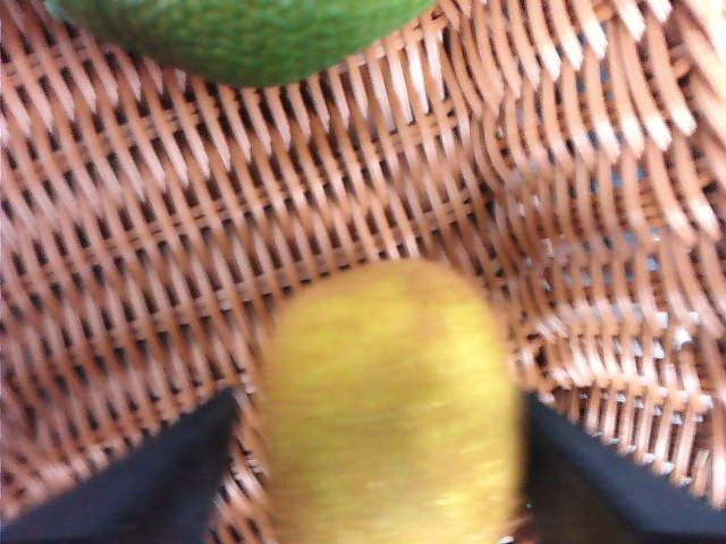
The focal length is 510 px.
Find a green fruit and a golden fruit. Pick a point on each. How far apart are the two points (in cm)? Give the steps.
Green fruit: at (244, 33), depth ~ 9.0 cm
Golden fruit: at (391, 398), depth ~ 9.1 cm
Offset in the image plane ~ 6.9 cm
Depth offset = 9.1 - 9.0 = 0.1 cm
Straight-line distance = sqrt(offset in the image plane**2 + depth offset**2) = sqrt(6.9**2 + 0.1**2) = 6.9 cm
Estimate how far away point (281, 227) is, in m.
0.133
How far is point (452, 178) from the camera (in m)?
0.137
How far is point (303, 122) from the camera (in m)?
0.131
